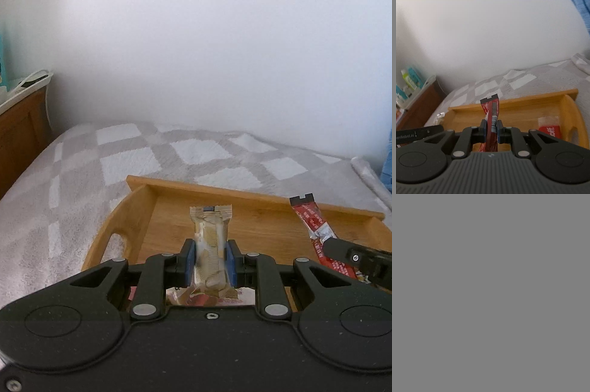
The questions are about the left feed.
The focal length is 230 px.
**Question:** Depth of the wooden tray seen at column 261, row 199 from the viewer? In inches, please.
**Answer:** About 10.5 inches.

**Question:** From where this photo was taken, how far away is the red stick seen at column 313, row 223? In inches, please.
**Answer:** About 8.0 inches.

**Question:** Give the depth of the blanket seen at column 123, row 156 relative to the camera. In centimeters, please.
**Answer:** Looks like 36.2 centimeters.

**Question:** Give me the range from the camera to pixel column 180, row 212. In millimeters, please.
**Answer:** Pixel column 180, row 212 sits about 268 millimeters away.

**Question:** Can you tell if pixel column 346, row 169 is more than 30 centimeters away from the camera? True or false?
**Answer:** True.

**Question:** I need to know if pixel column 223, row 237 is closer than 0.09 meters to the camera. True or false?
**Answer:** False.

